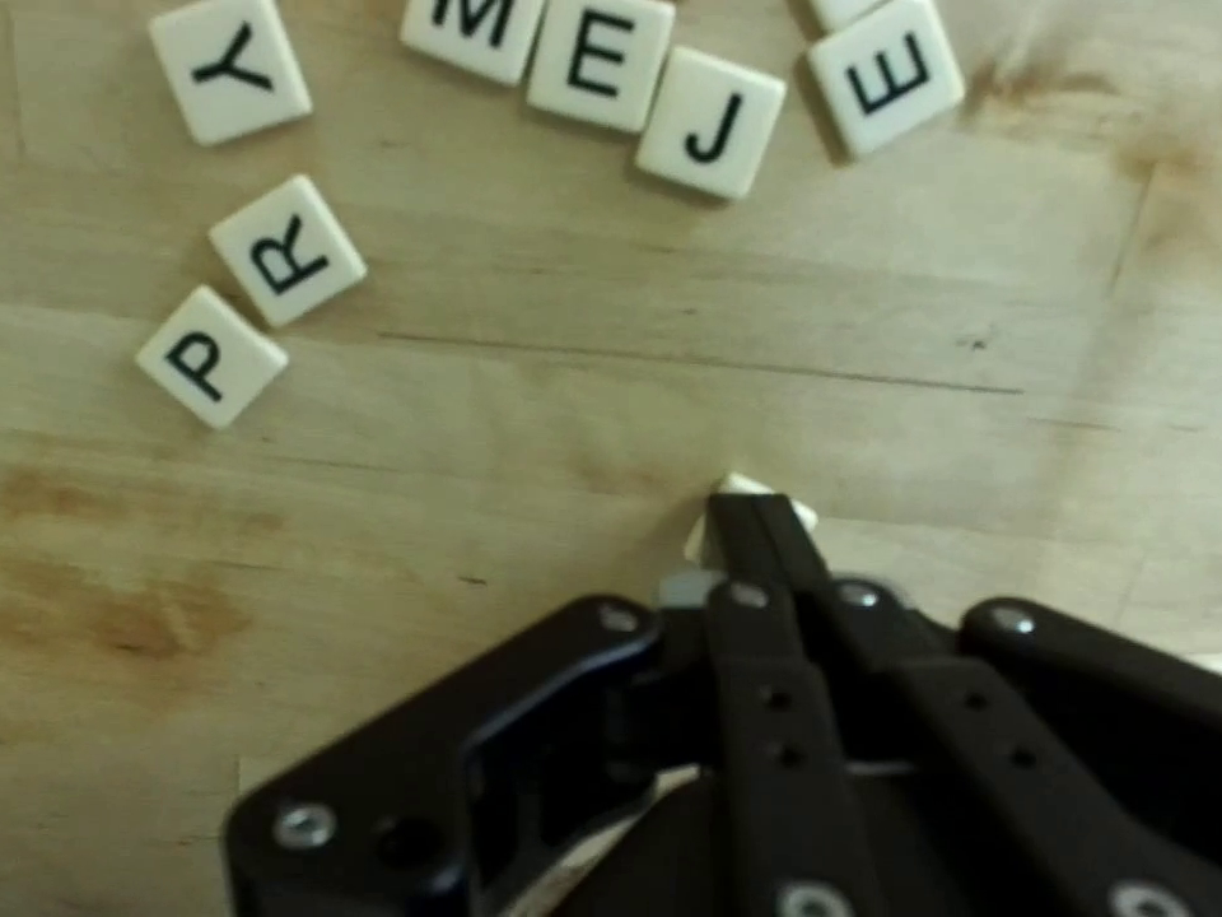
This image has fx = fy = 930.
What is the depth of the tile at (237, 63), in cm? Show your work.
True size ≈ 2.0 cm
Edges: (172, 88), (290, 44)
Apparent size = √((290 − 172)² + (88 − 44)²) = 126 px
Depth = focal length × true size / apparent size = 930 × 2.0 / 126 = 14.8 cm
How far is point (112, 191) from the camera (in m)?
0.15
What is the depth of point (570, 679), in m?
0.11
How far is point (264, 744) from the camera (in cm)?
19.8
